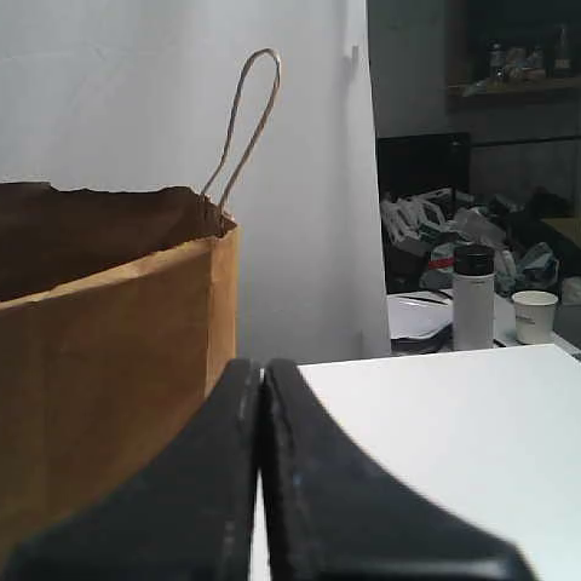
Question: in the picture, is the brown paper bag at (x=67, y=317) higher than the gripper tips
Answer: yep

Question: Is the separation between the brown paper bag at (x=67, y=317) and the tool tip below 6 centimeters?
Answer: nope

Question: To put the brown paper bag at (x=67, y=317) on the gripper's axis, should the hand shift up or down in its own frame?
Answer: down

